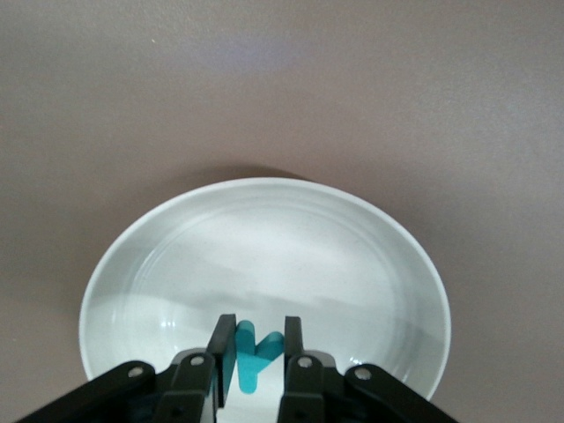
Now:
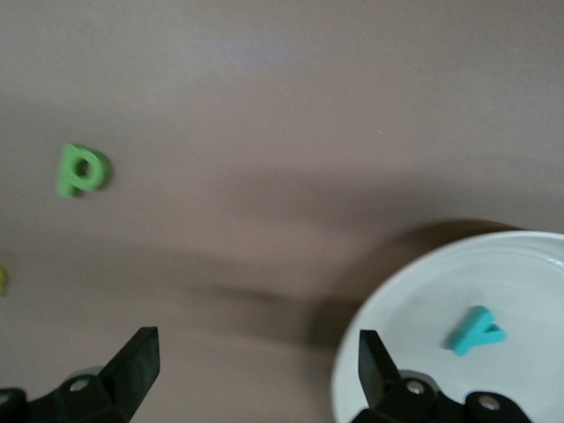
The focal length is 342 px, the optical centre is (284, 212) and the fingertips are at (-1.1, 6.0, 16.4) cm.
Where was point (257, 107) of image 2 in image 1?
out of view
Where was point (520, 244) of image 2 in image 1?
[294, 195]
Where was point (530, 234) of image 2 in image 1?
[307, 185]
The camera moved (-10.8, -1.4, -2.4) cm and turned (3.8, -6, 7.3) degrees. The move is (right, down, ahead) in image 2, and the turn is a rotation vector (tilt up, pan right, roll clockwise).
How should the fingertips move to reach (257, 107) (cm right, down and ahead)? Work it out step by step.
In image 1: out of view, so can't triangulate
Depth by eye ≈ 19.3 cm
Right of the camera = (x - centre x) × depth / focal length = (257 - 284) × 19.3 / 342 = -1.5 cm
Down from the camera = (y - centre y) × depth / focal length = (107 - 212) × 19.3 / 342 = -5.9 cm
Offset = (right, down, depth) - fingertips = (-1.5, -5.9, 19.3) - (-1.1, 6.0, 16.4) = (-0.4, -11.9, 2.9) cm
Would closing now pinch that exact spot? no
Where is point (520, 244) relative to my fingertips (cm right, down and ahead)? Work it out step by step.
In image 1: (294, 195)
Lens distortion: small
With the camera's turn undone = (294, 195) rotated by (-3.8, 6, -7.3) degrees = (329, 214)
Disparity in x = 329 - 520 = -191 px
Pixels from centre = 329 - 284 = 45 px
Depth = (focal length × move right - pixels from centre × move ahead) / disparity = (342 × (-10.8) - 45 × (-2.4)) / (-191) = (-3693.6 - (-108)) / (-191) = -3585.6 / (-191) = 18.8 cm
Right of the camera ≈ 13.2 cm
Down from the camera ≈ 1.8 cm
Offset = (right, down, depth) - fingertips = (13.2, 1.8, 18.8) - (-1.1, 6.0, 16.4) = (14.3, -4.2, 2.4) cm
Would closing now pinch that exact spot? no
